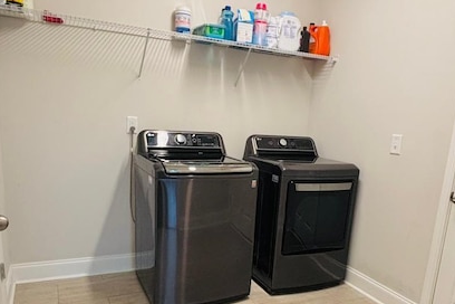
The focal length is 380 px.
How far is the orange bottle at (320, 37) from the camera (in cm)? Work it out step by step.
Opposite edges: (323, 22), (323, 56)
True size ≈ 27.3 cm
Size in pixels = 56 - 22 = 34 px
Distance from the camera = focal length · true size / size in pixels = 380 · 27.3 / 34 = 305.1 cm
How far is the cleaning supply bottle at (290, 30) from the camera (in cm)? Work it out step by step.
Opposite edges: (291, 12), (289, 52)
True size ≈ 29.9 cm
Size in pixels = √((291 - 289)² + (52 - 12)²) = 40 px
Distance from the camera = focal length · true size / size in pixels = 380 · 29.9 / 40 = 284.1 cm
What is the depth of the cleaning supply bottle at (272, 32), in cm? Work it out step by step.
Opposite edges: (274, 15), (270, 49)
True size ≈ 24.7 cm
Size in pixels = √((274 - 270)² + (49 - 15)²) = 34 px
Distance from the camera = focal length · true size / size in pixels = 380 · 24.7 / 34 = 276.1 cm
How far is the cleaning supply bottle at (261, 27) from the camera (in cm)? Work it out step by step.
Opposite edges: (261, 2), (259, 46)
True size ≈ 31.4 cm
Size in pixels = √((261 - 259)² + (46 - 2)²) = 44 px
Distance from the camera = focal length · true size / size in pixels = 380 · 31.4 / 44 = 271.2 cm
